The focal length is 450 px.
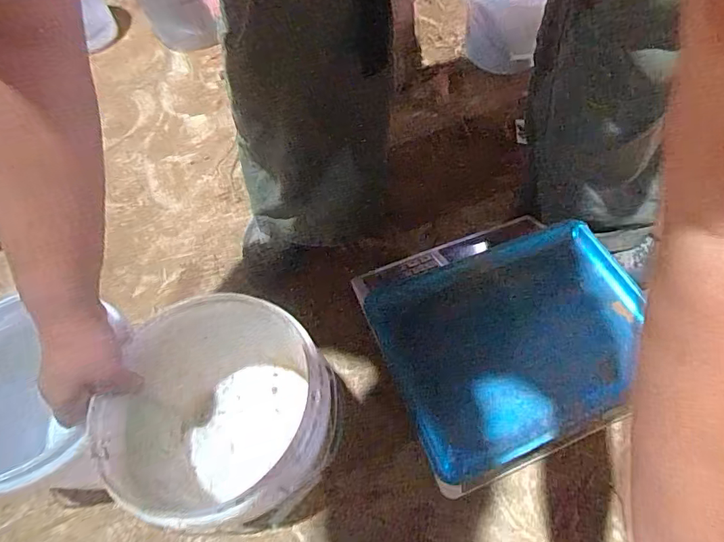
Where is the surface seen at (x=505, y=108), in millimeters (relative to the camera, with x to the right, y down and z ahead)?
(303, -343, 930)

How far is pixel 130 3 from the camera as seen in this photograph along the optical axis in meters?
1.22

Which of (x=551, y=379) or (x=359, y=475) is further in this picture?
(x=359, y=475)

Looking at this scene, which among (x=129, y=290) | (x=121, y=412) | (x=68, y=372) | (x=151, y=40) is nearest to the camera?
(x=68, y=372)

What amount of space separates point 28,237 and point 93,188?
6.1cm

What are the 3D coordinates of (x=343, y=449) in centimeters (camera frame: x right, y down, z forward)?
(-2.3, 23.5, 60.7)

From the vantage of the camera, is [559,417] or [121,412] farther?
[559,417]

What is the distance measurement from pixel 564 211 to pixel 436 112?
0.41 metres

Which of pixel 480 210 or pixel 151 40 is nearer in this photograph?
pixel 480 210

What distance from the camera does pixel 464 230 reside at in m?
0.80

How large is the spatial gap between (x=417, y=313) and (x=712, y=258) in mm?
435

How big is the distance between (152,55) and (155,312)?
74.6 cm

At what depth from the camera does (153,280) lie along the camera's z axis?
2.538 ft

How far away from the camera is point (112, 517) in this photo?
1.930ft

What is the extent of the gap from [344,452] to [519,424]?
0.23 meters

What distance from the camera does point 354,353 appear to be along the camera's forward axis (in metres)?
0.67

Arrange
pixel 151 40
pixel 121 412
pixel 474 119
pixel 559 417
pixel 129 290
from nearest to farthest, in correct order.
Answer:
pixel 121 412
pixel 559 417
pixel 129 290
pixel 474 119
pixel 151 40

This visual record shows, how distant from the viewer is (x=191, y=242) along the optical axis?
0.81 m

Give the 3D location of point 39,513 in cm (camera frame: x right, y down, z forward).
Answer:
(-39.4, 29.8, 58.6)

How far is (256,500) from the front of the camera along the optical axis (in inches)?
15.45

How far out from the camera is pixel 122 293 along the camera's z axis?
75.7cm

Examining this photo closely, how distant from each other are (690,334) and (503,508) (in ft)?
1.48

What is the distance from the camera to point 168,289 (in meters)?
0.76
